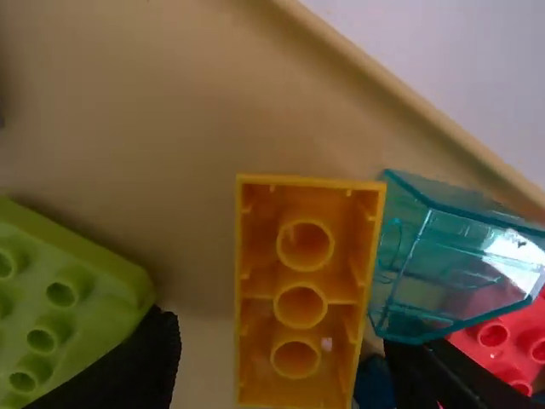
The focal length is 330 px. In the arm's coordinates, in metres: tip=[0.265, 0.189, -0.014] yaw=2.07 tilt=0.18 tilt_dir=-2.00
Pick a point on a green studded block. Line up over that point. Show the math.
Green studded block: at (94, 264)
Spot straight below the gripper: (281, 328)
Offset right in the image ≈ -0.047 m
Offset up in the image ≈ 0.022 m
Image right, in the arm's axes = (cos(yaw), sin(yaw)) = (cos(2.07), sin(2.07)) = (-0.479, 0.878)
Image up, in the arm's axes = (-sin(yaw), cos(yaw)) = (-0.878, -0.479)
Move = offset right × image right + offset up × image up = -0.047 × (-0.479, 0.878) + 0.022 × (-0.878, -0.479) = (0.003, -0.052) m
Target = tip + move = (0.265, 0.189) + (0.003, -0.052) = (0.268, 0.137) m
Distance to move = √(0.003² + (-0.052)²) = 0.052 m
Lined up before moving (within 0.02 m)? 0.052 ≥ 0.02, so no
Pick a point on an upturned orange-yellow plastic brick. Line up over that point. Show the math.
Upturned orange-yellow plastic brick: at (301, 262)
Spot straight below the gripper: (281, 328)
Offset right in the image ≈ 0.006 m
Offset up in the image ≈ 0.028 m
Image right, in the arm's axes = (cos(yaw), sin(yaw)) = (cos(2.07), sin(2.07)) = (-0.479, 0.878)
Image up, in the arm's axes = (-sin(yaw), cos(yaw)) = (-0.878, -0.479)
Move = offset right × image right + offset up × image up = 0.006 × (-0.479, 0.878) + 0.028 × (-0.878, -0.479) = (-0.027, -0.008) m
Target = tip + move = (0.265, 0.189) + (-0.027, -0.008) = (0.238, 0.181) m
Distance to move = √((-0.027)² + (-0.008)²) = 0.028 m
Lined up before moving (within 0.02 m)? 0.028 ≥ 0.02, so no
